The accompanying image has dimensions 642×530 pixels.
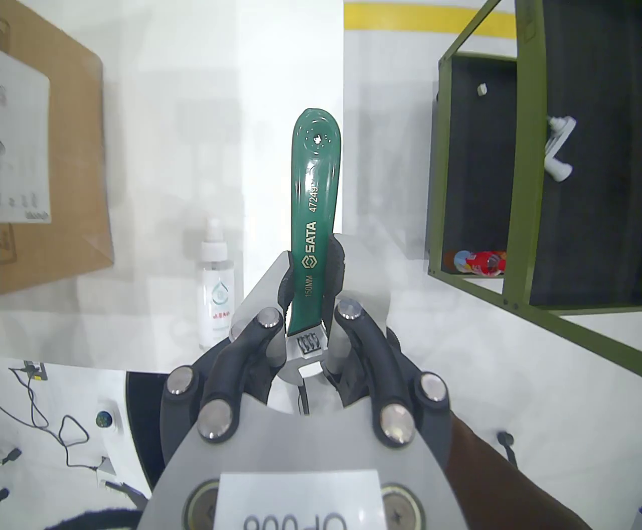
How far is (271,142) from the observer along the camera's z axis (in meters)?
0.251

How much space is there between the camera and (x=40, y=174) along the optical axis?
0.195 m

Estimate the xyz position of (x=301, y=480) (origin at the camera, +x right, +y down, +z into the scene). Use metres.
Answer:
(-0.001, 0.046, 0.048)

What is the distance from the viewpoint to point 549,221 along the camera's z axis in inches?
16.90

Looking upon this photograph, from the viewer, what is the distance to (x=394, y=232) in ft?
2.795

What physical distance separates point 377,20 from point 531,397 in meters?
1.585

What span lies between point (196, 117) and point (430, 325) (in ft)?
3.178

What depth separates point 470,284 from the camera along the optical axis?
55.6 cm

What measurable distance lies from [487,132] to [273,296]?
0.897m

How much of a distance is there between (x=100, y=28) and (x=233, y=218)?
261 mm

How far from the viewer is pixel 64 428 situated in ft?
3.450

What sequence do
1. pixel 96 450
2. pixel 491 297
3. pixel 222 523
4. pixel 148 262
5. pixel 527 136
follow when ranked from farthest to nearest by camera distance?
pixel 96 450 → pixel 491 297 → pixel 527 136 → pixel 148 262 → pixel 222 523

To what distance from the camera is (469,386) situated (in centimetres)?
94.2

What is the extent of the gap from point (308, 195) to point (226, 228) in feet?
0.592

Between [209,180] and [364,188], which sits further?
[364,188]

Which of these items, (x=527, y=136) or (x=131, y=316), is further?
(x=527, y=136)

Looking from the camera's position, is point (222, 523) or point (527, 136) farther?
point (527, 136)

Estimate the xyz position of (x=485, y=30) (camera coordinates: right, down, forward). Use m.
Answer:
(0.616, -0.793, 0.734)

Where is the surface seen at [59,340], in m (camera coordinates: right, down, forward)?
(-0.333, 0.108, 0.308)

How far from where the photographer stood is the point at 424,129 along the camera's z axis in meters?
0.797

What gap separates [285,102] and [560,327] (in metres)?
0.501

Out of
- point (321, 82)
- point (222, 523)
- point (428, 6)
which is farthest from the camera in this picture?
point (428, 6)

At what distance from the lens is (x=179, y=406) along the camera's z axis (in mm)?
65
